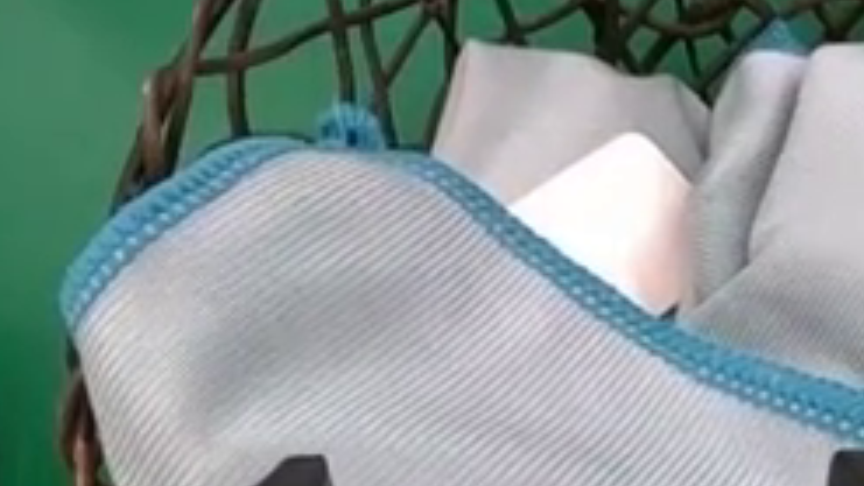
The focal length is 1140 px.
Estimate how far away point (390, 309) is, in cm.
16.6
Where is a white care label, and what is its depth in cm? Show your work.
Location: (606, 211)
Edges: (568, 168), (689, 258)
Apparent size = √((689 - 568)² + (258 - 168)²) = 151 px
Real size ≈ 2.9 cm
Distance from the camera = focal length · real size / apparent size = 1140 · 2.9 / 151 = 21.9 cm
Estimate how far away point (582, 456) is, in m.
0.16
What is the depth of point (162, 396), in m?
0.16
